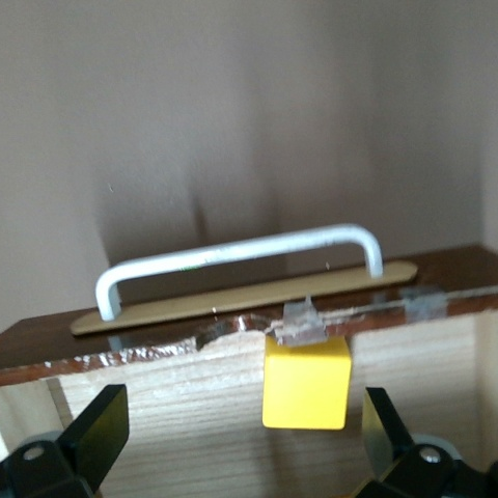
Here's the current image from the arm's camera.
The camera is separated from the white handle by two hundred eighteen millimetres.
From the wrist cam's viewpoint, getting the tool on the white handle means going up.
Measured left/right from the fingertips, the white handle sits forty-four millimetres right.
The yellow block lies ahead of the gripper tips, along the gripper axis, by fifty-seven millimetres.
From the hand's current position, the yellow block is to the right.
